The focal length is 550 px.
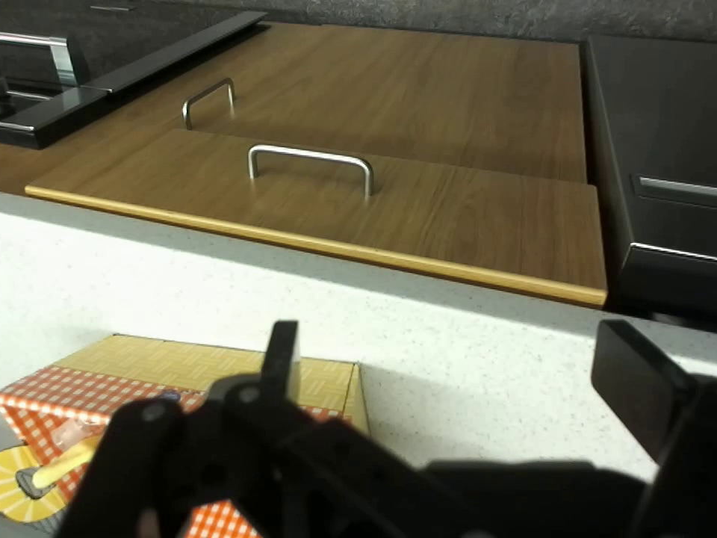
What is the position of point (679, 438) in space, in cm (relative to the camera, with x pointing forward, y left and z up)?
(9.6, -5.5, -2.9)

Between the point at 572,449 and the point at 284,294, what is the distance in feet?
0.72

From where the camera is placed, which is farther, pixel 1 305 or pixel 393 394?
pixel 1 305

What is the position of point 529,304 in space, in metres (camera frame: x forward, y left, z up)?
(0.339, -0.104, -0.022)

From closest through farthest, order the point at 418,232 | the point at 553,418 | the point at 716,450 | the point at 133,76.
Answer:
1. the point at 716,450
2. the point at 553,418
3. the point at 418,232
4. the point at 133,76

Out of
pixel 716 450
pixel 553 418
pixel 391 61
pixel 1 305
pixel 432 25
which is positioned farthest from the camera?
pixel 432 25

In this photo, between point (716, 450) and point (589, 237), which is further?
point (589, 237)

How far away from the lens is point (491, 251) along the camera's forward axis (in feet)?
1.24

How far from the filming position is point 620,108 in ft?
1.87

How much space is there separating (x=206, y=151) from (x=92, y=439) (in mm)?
265

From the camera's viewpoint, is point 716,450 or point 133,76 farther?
point 133,76

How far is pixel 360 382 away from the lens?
386 millimetres

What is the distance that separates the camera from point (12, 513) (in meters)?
0.43

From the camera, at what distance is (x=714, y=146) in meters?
0.49

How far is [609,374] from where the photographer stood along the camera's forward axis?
0.505 feet

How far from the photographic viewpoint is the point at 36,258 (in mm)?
424

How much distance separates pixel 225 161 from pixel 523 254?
10.64 inches

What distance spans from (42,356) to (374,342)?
0.34 meters

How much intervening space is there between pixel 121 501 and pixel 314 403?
262 mm

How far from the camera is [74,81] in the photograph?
694 millimetres

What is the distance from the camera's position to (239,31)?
0.89 meters

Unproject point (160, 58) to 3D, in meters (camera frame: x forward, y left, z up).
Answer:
(0.718, 0.263, 0.279)

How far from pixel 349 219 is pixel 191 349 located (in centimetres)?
15.3
